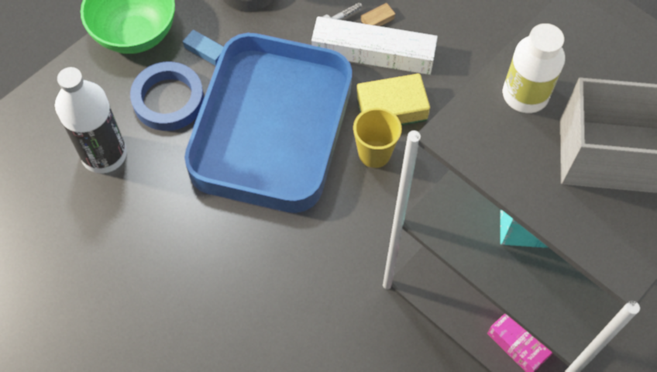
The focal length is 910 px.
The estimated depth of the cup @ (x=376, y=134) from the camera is 134 cm.
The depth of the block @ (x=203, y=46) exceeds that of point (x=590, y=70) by 49 cm.
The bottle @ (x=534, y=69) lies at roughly 83 cm from the camera.
